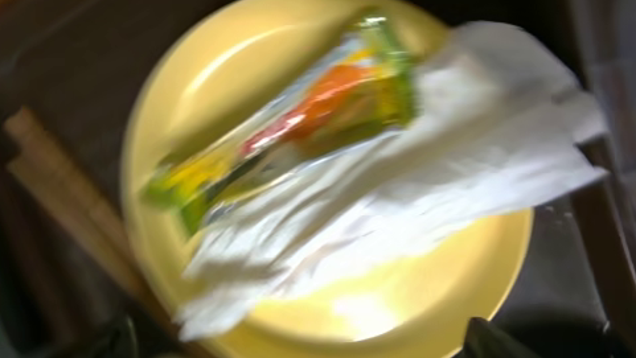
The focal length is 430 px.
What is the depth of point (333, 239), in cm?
19.4
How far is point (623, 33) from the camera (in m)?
0.160
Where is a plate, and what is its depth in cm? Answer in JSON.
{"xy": [352, 338], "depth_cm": 22.2}
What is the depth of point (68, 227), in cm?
26.6
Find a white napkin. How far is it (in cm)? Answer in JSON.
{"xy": [484, 160], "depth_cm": 15.5}
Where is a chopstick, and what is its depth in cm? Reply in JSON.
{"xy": [42, 168], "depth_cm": 26.0}
